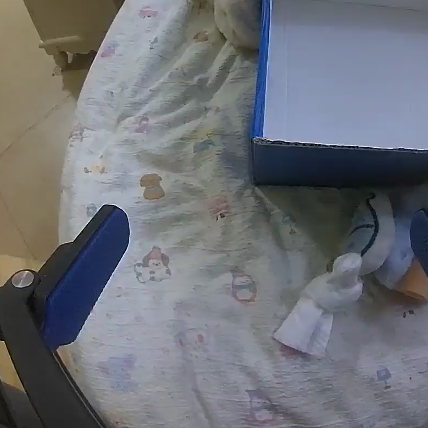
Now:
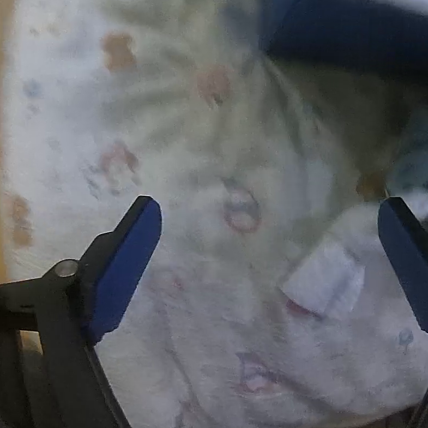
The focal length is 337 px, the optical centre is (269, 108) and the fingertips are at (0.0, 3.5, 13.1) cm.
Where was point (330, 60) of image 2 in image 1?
[295, 183]
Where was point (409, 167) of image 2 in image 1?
[351, 244]
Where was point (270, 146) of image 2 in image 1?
[260, 245]
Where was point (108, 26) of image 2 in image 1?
[142, 169]
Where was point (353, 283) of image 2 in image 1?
[324, 327]
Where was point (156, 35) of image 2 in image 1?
[176, 175]
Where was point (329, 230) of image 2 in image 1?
[303, 293]
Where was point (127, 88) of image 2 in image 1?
[159, 210]
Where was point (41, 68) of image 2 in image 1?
[96, 196]
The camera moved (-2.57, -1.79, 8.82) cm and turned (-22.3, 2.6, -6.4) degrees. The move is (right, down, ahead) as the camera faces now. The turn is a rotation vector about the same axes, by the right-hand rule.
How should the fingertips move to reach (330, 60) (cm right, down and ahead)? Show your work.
In image 1: (295, 183)
Lens distortion: small
Corrected for the turn = (295, 183) rotated by (22.3, -2.6, 6.4) degrees = (278, 52)
Parallax in x = 278 - 330 = -52 px
Pixels from centre = 278 - 269 = 9 px
Depth = (focal length · move right - pixels from centre · move ahead) / parallax = (337 · (-2.57) - 9 · 8.82) / (-52) = (-866.09 - 79.38) / (-52) = -945.47 / (-52) = 18.2 cm
Right of the camera = (x - centre x) · depth / focal length = (330 - 269) · 18.2 / 337 = 3.3 cm
Down from the camera = (y - centre y) · depth / focal length = (60 - 108) · 18.2 / 337 = -2.6 cm
From the fingertips = (right, down, depth) - fingertips = (3.3, -2.6, 18.2) - (0.0, 3.5, 13.1) = (3.3, -6.1, 5.1) cm
Would closing now pinch that exact spot? no
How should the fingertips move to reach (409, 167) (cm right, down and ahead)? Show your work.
In image 1: (351, 244)
Lens distortion: noticeable, but triangulation still works here
Corrected for the turn = (351, 244) rotated by (22.3, -2.6, 6.4) degrees = (322, 112)
Parallax in x = 322 - 409 = -87 px
Pixels from centre = 322 - 269 = 53 px
Depth = (focal length · move right - pixels from centre · move ahead) / parallax = (337 · (-2.57) - 53 · 8.82) / (-87) = (-866.09 - 467.46) / (-87) = -1333.55 / (-87) = 15.3 cm
Right of the camera ≈ 6.8 cm
Down from the camera ≈ 2.9 cm
From the fingertips = (right, down, depth) - fingertips = (6.8, 2.9, 15.3) - (0.0, 3.5, 13.1) = (6.8, -0.6, 2.2) cm
Would closing now pinch that exact spot? no
